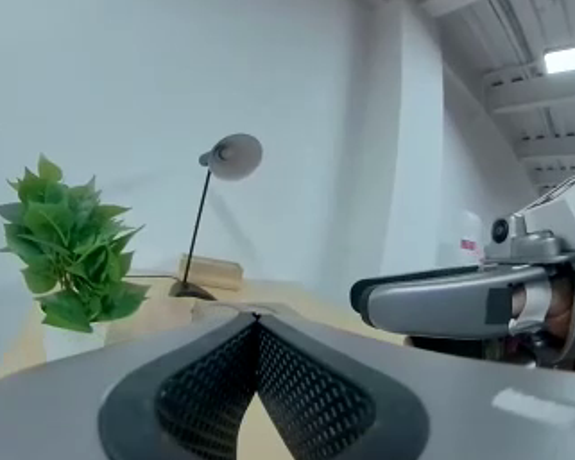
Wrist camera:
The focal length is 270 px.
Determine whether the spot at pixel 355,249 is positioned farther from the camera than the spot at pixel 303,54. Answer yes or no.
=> yes
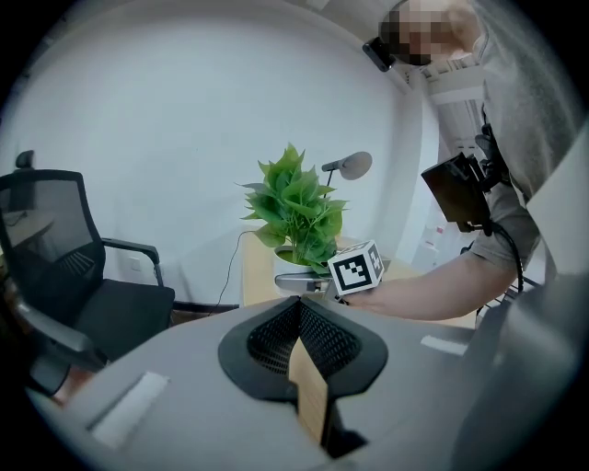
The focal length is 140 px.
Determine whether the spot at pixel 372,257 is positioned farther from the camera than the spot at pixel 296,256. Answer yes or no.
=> no
